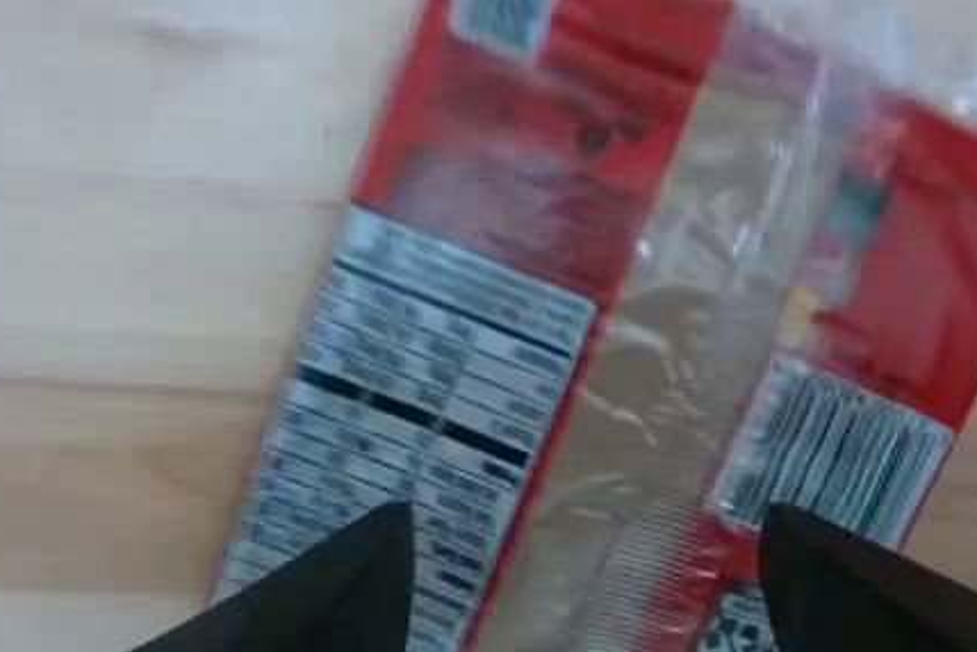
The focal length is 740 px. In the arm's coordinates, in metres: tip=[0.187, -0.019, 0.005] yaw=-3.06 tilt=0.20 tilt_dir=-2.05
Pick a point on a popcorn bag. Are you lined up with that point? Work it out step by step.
Popcorn bag: pixel (634, 359)
Where the gripper would land: (583, 524)
Error right in the image ≈ 0.007 m
Error up in the image ≈ 0.026 m
Image right, in the arm's axes = (cos(yaw), sin(yaw)) = (cos(-3.06), sin(-3.06)) = (-0.997, -0.082)
Image up, in the arm's axes = (-sin(yaw), cos(yaw)) = (0.082, -0.997)
Move = error right × image right + error up × image up = 0.007 × (-0.997, -0.082) + 0.026 × (0.082, -0.997) = (-0.005, -0.026) m
New position = tip + move = (0.187, -0.019) + (-0.005, -0.026) = (0.182, -0.045) m
Length of the move = √((-0.005)² + (-0.026)²) = 0.026 m
Lined up (within 0.02 m)? 0.026 ≥ 0.02, so no
